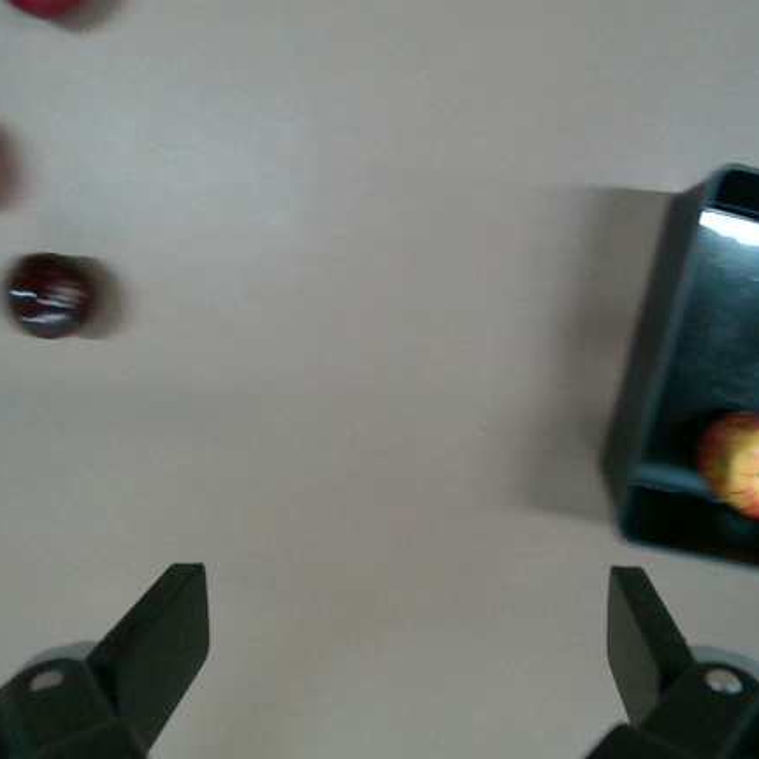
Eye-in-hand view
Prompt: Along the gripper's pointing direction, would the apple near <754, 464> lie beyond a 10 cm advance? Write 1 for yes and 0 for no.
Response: 1

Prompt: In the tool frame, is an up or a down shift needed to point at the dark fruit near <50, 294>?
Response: Up.

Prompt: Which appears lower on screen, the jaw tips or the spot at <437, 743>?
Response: The spot at <437, 743>.

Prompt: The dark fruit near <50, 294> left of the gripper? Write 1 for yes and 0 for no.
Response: 1

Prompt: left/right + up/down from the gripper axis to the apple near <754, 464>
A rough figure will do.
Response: Right: 21 cm, down: 4 cm.

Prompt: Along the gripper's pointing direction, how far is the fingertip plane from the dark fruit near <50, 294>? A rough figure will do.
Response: About 30 cm.

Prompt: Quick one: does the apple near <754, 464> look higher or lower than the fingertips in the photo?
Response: Higher.

